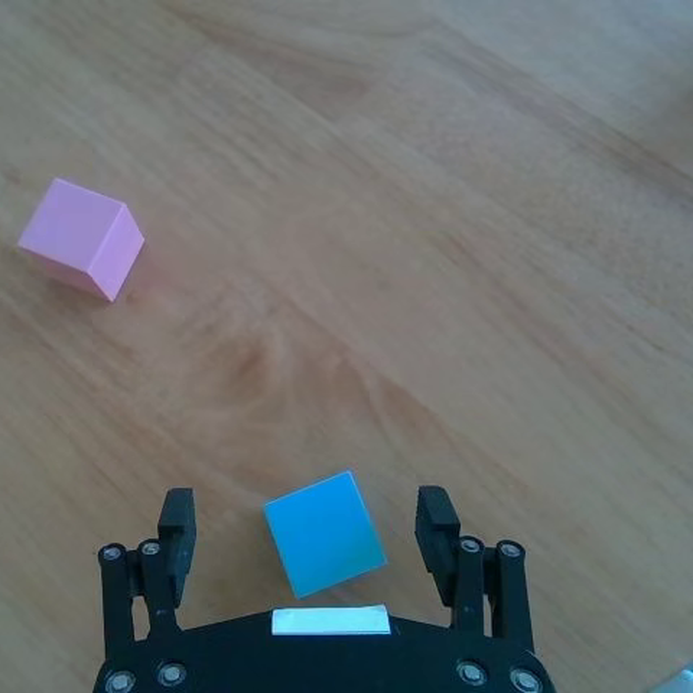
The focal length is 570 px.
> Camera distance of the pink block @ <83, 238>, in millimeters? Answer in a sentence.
The distance between the lens and the pink block @ <83, 238> is 204 millimeters.
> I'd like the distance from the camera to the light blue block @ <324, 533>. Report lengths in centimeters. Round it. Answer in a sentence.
Along the camera's viewing axis, the light blue block @ <324, 533> is 18 centimeters out.
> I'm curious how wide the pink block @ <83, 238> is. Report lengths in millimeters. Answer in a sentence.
A grasp on the pink block @ <83, 238> requires a jaw opening of about 41 millimeters.
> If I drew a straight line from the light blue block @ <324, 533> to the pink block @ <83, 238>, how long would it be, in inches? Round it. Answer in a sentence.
Going straight from the light blue block @ <324, 533> to the pink block @ <83, 238> covers 5 inches.
